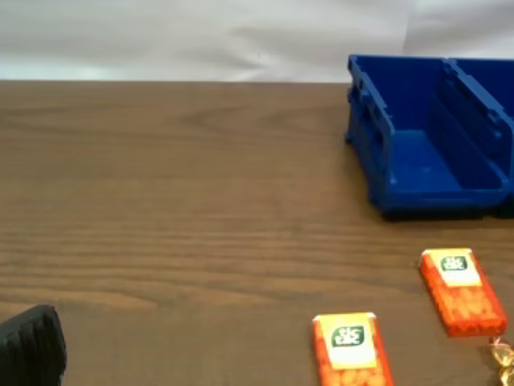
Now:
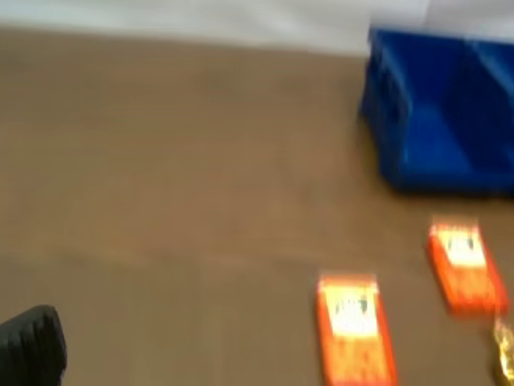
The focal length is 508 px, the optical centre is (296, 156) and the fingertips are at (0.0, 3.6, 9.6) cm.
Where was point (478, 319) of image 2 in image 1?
[477, 337]
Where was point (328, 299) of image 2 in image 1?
[324, 328]
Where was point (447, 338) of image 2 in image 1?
[447, 359]
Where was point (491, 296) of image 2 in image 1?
[488, 313]
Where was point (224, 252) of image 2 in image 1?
[218, 290]
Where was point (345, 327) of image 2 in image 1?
[342, 356]
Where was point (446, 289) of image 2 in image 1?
[442, 310]
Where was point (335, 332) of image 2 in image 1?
[332, 361]
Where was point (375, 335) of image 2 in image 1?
[374, 361]
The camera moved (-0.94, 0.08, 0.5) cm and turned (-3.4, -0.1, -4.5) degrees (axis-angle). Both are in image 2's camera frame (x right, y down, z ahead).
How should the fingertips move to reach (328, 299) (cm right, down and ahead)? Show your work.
Same point in image 1: (324, 328)
Lens distortion: small
With the camera's turn undone = (324, 328) rotated by (3.4, 0.1, 4.5) degrees = (312, 297)
Shift in x = 312 − 328 = -16 px
Pixels from centre = 312 − 296 = 16 px
Depth = (focal length × move right − pixels from centre × move ahead) / shift = (508 × (-0.94) − 16 × 0.5) / (-16) = (-477.52 − 8) / (-16) = -485.52 / (-16) = 30.3 cm
Right of the camera = (x − centre x) × depth / focal length = (328 − 296) × 30.3 / 508 = 1.9 cm
Down from the camera = (y − centre y) × depth / focal length = (299 − 156) × 30.3 / 508 = 8.5 cm
Offset = (right, down, depth) − fingertips = (1.9, 8.5, 30.3) − (0.0, 3.6, 9.6) = (1.9, 4.9, 20.7) cm
Is that point where the fingertips would close? no
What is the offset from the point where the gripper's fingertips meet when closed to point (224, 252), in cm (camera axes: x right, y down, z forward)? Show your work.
Same point in image 1: (218, 290)
Lens distortion: small
With the camera's turn undone = (218, 290) rotated by (3.4, 0.1, 4.5) degrees = (211, 252)
Shift in x = 211 − 224 = -13 px
Pixels from centre = 211 − 296 = -85 px
Depth = (focal length × move right − pixels from centre × move ahead) / shift = (508 × (-0.94) − (-85) × 0.5) / (-13) = (-477.52 − (-42.5)) / (-13) = -435.02 / (-13) = 33.5 cm
Right of the camera = (x − centre x) × depth / focal length = (224 − 296) × 33.5 / 508 = -4.7 cm
Down from the camera = (y − centre y) × depth / focal length = (252 − 156) × 33.5 / 508 = 6.3 cm
Offset = (right, down, depth) − fingertips = (-4.7, 6.3, 33.5) − (0.0, 3.6, 9.6) = (-4.7, 2.7, 23.9) cm
Is that point where the fingertips would close? no
